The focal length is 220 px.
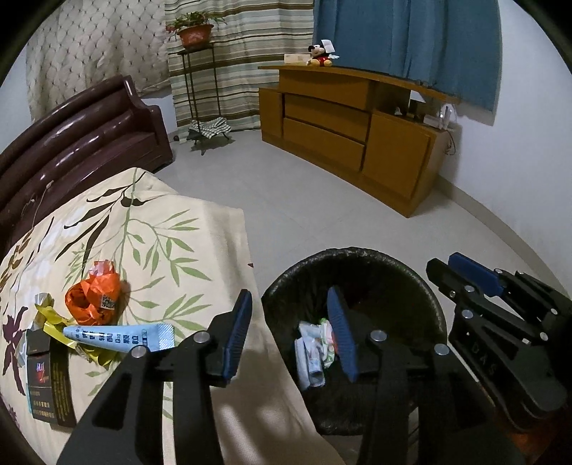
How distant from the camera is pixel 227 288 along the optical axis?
0.503 feet

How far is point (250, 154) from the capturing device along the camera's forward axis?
1595 millimetres

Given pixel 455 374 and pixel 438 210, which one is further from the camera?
pixel 438 210

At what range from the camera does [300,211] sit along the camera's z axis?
1.12m

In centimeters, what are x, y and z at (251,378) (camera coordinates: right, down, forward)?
(-2.2, 8.0, 10.7)

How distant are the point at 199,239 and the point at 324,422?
22.3cm

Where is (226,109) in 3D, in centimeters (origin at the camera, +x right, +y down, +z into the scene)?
(-58.9, -121.5, 172.4)

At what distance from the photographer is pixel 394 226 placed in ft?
3.41

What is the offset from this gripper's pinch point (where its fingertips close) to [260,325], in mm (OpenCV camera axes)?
(-22, 31, 30)

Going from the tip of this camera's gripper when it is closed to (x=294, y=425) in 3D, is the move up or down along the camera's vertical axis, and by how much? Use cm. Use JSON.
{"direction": "down", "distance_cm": 7.7}

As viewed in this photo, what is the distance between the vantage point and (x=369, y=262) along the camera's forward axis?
0.30 meters

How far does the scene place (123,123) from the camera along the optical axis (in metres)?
1.31

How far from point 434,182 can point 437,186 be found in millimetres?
156

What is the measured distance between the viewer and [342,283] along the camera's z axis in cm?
33.5

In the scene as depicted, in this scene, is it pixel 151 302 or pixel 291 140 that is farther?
pixel 291 140

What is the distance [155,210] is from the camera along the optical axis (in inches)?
8.33

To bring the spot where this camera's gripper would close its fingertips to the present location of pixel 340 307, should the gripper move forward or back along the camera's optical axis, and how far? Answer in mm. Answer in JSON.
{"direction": "back", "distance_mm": 33}

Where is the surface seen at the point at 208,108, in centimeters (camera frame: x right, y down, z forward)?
(-74.2, -120.6, 164.5)

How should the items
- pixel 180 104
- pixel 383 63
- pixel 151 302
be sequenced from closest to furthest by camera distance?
pixel 151 302 < pixel 383 63 < pixel 180 104

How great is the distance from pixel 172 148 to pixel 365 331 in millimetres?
2326

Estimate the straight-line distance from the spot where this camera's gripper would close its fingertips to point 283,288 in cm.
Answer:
16.2

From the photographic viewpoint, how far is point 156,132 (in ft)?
4.33

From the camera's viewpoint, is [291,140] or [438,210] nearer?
[438,210]

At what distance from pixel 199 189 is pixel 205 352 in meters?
1.40

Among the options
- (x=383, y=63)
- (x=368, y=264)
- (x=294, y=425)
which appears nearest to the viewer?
(x=294, y=425)

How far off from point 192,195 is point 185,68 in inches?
50.56

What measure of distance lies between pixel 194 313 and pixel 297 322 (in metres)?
0.23
